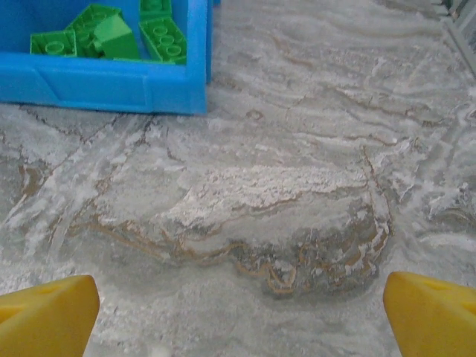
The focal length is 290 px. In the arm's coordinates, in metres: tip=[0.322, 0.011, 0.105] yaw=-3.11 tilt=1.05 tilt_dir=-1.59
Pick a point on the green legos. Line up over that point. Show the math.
Green legos: pixel (112, 33)
Where the gripper would land: (231, 328)
Gap right in the image ≈ -0.103 m
Gap up in the image ≈ 0.219 m
Image right, in the arm's axes = (cos(yaw), sin(yaw)) = (cos(-3.11), sin(-3.11)) = (-1.000, -0.032)
Image up, in the arm's axes = (-sin(yaw), cos(yaw)) = (0.032, -1.000)
Move = gap right × image right + gap up × image up = -0.103 × (-1.000, -0.032) + 0.219 × (0.032, -1.000) = (0.110, -0.216) m
Goal = tip + move = (0.322, 0.011) + (0.110, -0.216) = (0.432, -0.205) m
Length of the move = √(0.110² + (-0.216)²) = 0.242 m
Lined up before moving (within 0.02 m)? 0.242 ≥ 0.02, so no
